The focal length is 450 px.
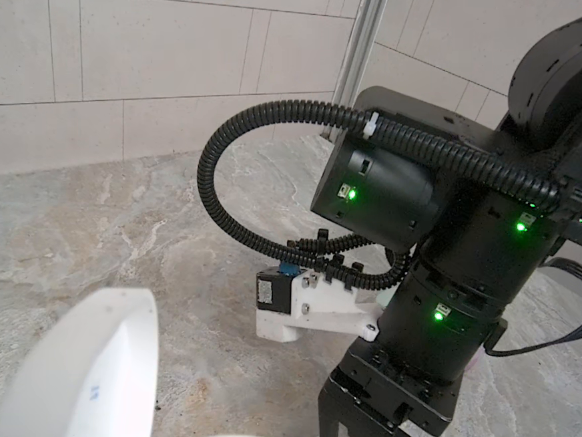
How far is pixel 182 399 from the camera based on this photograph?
0.325 m

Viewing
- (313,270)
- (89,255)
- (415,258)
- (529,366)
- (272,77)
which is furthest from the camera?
(272,77)

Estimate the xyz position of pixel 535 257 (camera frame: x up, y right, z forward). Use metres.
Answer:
(-0.020, 0.122, 0.241)

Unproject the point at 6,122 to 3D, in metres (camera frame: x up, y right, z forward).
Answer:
(0.113, -0.365, 0.552)

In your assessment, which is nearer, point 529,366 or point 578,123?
point 578,123

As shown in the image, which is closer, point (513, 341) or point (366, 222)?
point (366, 222)

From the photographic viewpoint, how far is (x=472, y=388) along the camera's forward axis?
1.426ft

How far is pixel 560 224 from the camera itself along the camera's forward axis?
230mm

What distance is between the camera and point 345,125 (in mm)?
237

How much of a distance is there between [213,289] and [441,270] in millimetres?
249

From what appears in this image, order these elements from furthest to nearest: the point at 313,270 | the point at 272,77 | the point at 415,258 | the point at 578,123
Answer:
1. the point at 272,77
2. the point at 313,270
3. the point at 415,258
4. the point at 578,123

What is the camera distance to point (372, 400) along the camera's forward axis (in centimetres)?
26.2

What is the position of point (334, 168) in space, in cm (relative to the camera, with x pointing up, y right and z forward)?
(2.3, 2.1, 24.6)

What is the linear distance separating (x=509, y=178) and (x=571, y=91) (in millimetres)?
43

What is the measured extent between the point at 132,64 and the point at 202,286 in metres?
0.354

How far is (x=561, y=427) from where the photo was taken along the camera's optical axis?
431 mm

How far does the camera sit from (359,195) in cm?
24.7

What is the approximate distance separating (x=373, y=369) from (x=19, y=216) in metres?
0.405

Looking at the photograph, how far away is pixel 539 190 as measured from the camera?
8.69 inches

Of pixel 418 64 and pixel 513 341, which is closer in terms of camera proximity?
pixel 513 341

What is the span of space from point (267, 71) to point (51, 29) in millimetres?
365

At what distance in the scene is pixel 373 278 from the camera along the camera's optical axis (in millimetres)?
300

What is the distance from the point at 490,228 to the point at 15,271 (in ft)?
1.264
